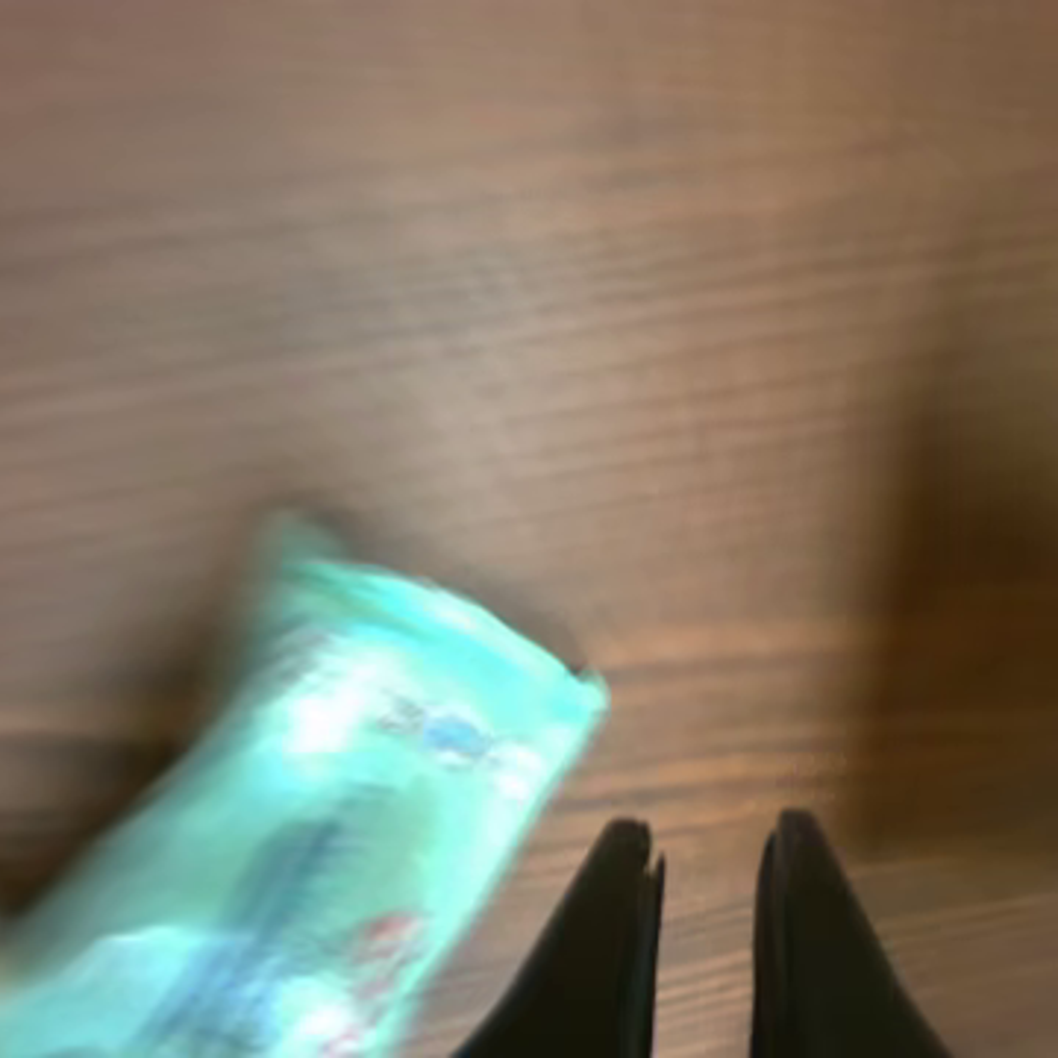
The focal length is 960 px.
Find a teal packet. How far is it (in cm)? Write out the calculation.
Location: (242, 936)
Endpoints: (148, 799), (413, 1004)
Size in pixels = √((413 - 148)² + (1004 - 799)²) = 335 px
Physical size ≈ 6.2 cm
Distance = focal length · physical size / size in pixels = 960 · 6.2 / 335 = 17.8 cm
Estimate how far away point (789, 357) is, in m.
0.233
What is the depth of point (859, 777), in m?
0.241
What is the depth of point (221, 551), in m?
0.191
